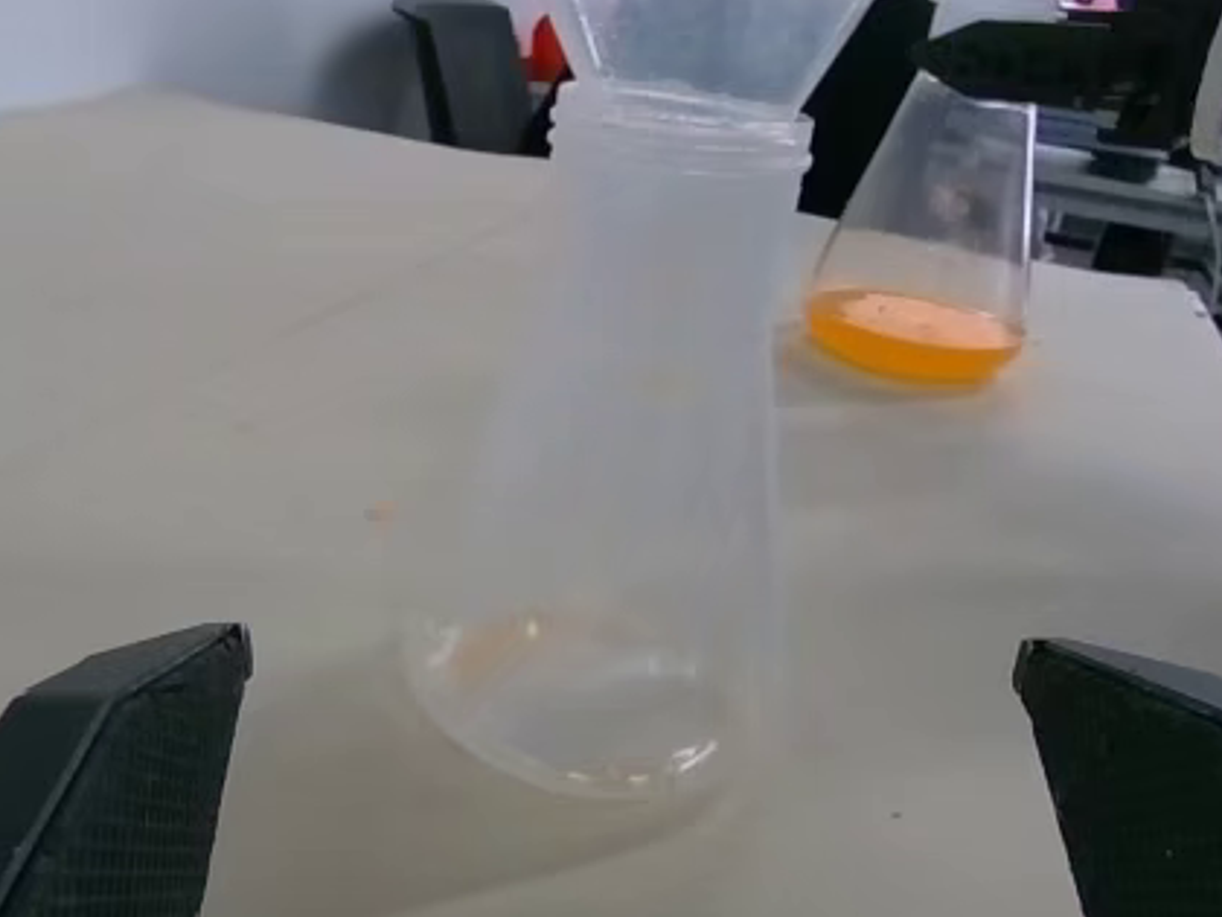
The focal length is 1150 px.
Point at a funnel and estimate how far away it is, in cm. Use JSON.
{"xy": [725, 39], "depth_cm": 16.8}
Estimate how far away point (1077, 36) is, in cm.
36.5
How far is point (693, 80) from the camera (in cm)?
17.1
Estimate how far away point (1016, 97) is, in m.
0.388
